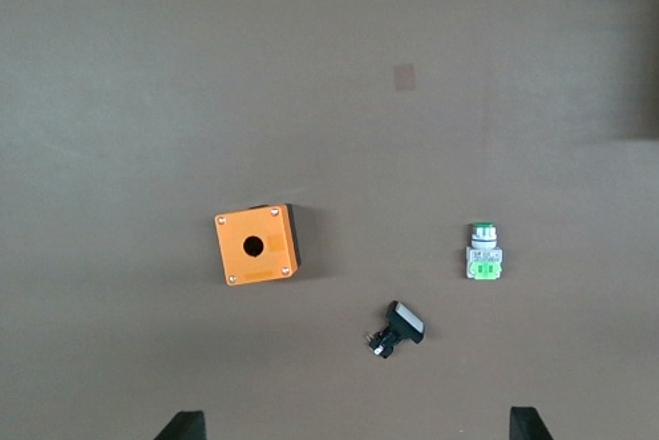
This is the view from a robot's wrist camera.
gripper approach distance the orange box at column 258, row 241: 390mm
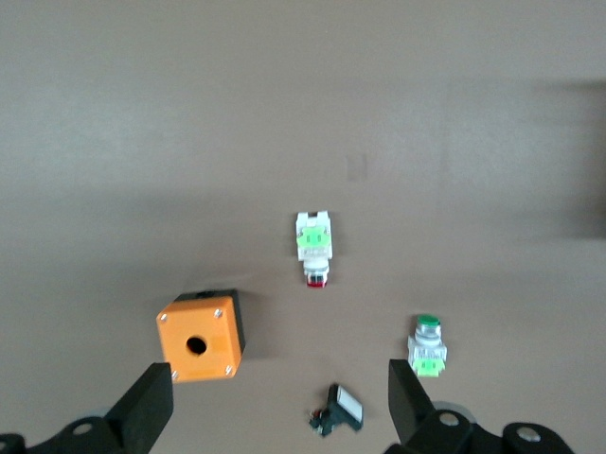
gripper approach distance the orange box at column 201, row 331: 206mm
